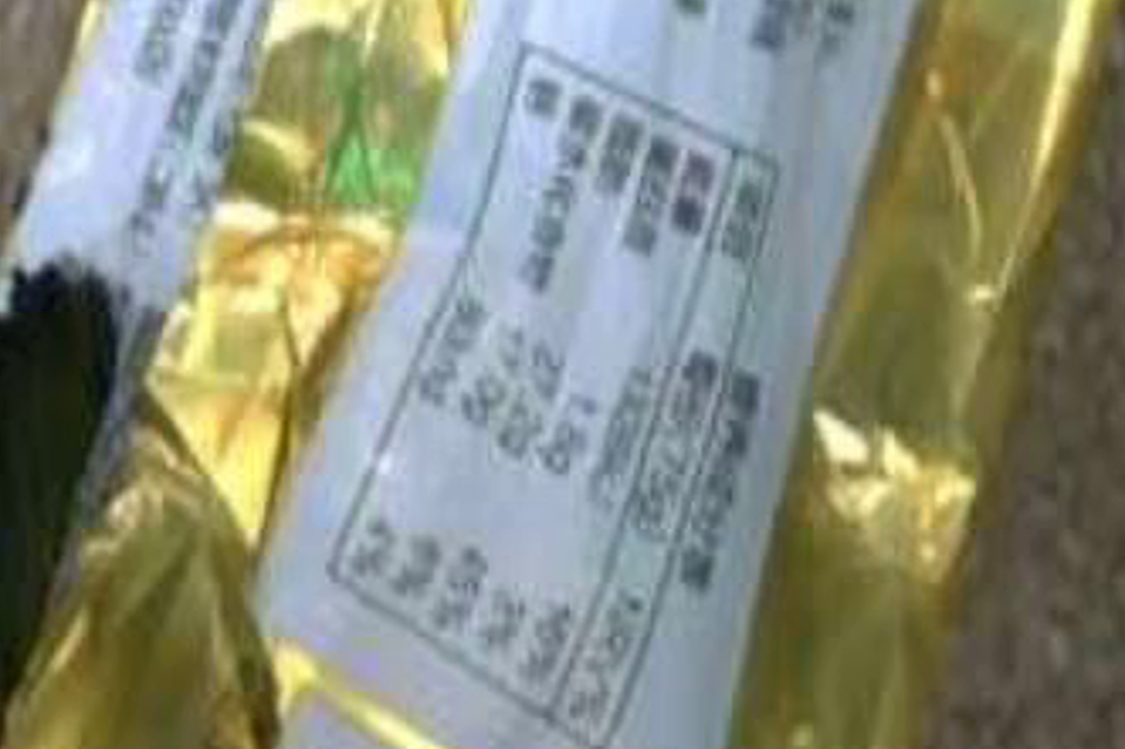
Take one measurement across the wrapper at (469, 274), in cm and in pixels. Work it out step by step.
Physical size ≈ 7.1 cm
Opposite edges: (45, 157), (1002, 421)
Apparent size = sqrt((1002 - 45)^2 + (421 - 157)^2) = 993 px
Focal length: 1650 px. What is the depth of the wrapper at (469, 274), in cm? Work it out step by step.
Distance from the camera = focal length * physical size / apparent size = 1650 * 7.1 / 993 = 11.8 cm
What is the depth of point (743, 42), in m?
0.117
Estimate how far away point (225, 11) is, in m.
0.121
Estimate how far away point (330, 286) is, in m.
0.119
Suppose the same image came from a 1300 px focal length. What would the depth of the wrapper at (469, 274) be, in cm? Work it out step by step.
Distance from the camera = focal length * physical size / apparent size = 1300 * 7.1 / 993 = 9.3 cm
